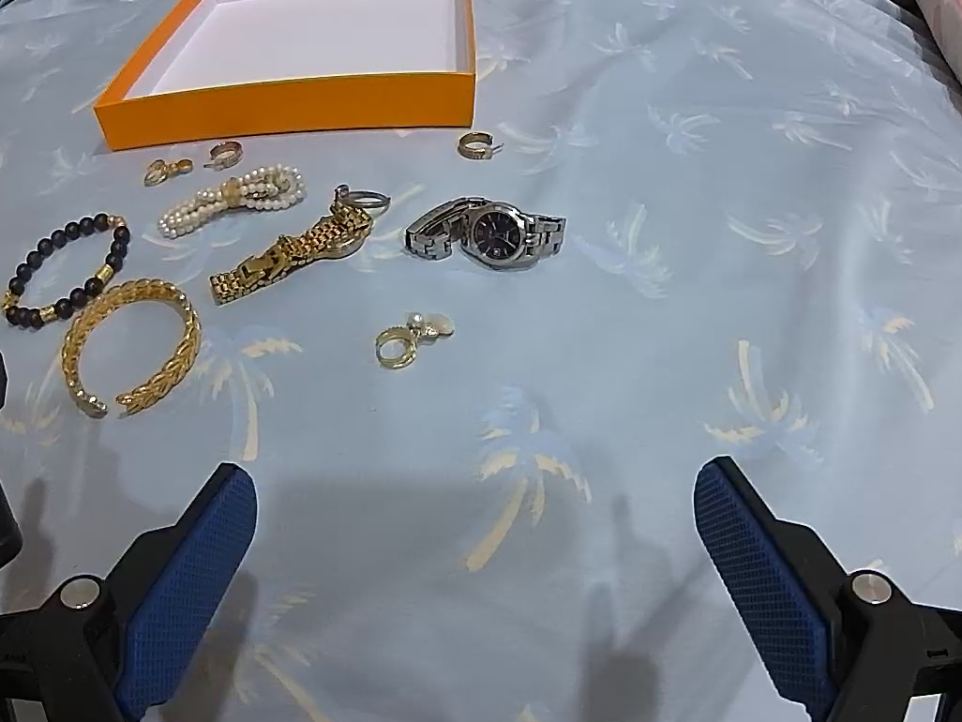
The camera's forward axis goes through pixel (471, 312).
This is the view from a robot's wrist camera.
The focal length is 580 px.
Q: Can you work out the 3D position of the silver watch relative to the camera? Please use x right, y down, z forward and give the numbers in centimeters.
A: [0.5, -3.1, 21.8]
